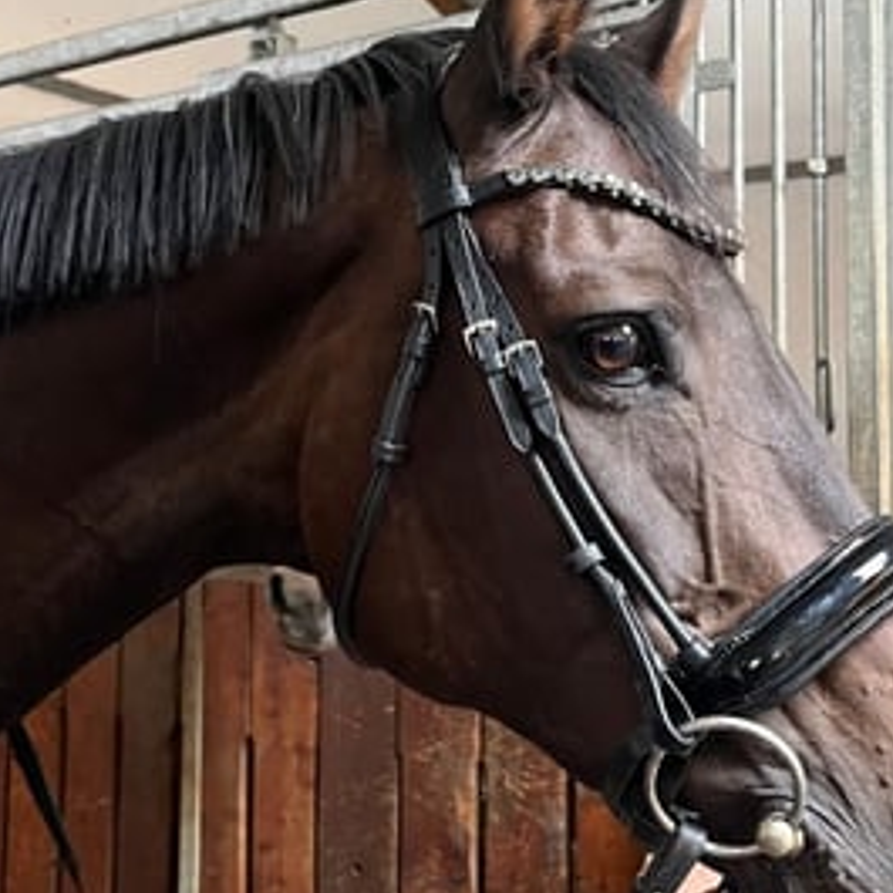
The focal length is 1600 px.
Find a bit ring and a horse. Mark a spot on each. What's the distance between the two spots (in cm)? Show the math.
Bit ring: at (773, 820), depth ~ 81.5 cm
Horse: at (422, 520), depth ~ 89.6 cm
Offset across the image ~ 23.4 cm
Depth offset = 89.6 - 81.5 = 8.1 cm
Distance = sqrt(offset across the image**2 + depth offset**2) = sqrt(23.4**2 + 8.1**2) = 24.8 cm
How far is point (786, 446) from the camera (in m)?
0.867
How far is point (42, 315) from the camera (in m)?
0.949
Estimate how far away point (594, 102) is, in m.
0.914
